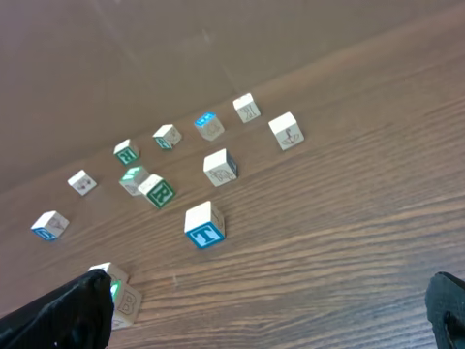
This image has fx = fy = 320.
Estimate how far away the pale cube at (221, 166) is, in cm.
38.2
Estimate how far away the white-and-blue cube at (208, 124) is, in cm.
48.0
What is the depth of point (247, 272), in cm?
27.4
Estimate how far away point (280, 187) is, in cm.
33.8
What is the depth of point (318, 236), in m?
0.271
